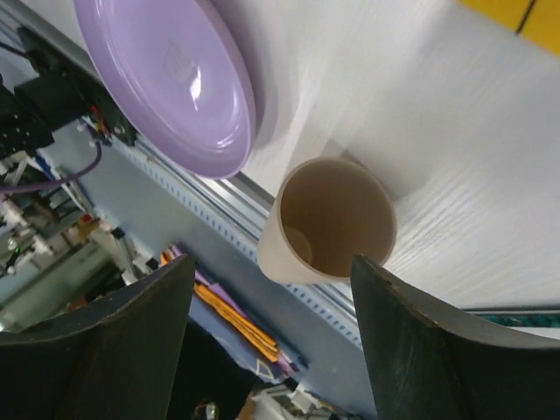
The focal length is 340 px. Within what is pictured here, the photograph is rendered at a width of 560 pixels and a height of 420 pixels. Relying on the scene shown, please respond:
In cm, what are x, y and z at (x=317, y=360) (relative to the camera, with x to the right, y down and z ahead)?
(6.4, 25.4, 58.6)

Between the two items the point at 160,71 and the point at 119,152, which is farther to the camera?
the point at 119,152

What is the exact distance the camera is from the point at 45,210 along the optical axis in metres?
2.97

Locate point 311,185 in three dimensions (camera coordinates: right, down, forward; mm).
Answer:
(23, -21, 255)

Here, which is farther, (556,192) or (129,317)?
(556,192)

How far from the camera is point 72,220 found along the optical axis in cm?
311.0

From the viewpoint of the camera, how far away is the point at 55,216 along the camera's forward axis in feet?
9.85

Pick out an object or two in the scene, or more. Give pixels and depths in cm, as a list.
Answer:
- plate (167, 83): 32.0 cm
- cup (334, 221): 28.4 cm

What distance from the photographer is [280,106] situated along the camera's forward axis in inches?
10.13

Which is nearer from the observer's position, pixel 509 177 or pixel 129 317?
pixel 129 317

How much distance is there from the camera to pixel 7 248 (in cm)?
291.4

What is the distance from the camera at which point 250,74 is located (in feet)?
0.83

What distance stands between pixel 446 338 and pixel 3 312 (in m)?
5.93

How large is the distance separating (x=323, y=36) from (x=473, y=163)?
4.47 inches

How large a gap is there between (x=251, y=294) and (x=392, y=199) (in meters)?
0.37

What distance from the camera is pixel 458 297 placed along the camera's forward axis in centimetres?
27.6

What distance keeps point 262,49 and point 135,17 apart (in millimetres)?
134

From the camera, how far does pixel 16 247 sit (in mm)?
2923
